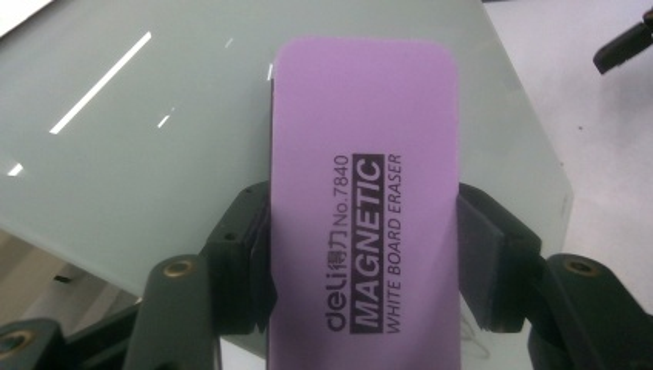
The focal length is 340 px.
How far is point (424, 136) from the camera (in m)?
0.089
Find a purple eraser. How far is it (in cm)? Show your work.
Pixel: (365, 315)
Edge pixels: (271, 204), (455, 204)
Size in pixels = 455 - 271 = 184 px
Physical size: about 4.8 cm
Depth = focal length * physical size / size in pixels = 340 * 4.8 / 184 = 8.9 cm
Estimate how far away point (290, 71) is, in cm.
8.8
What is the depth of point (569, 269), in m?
0.065
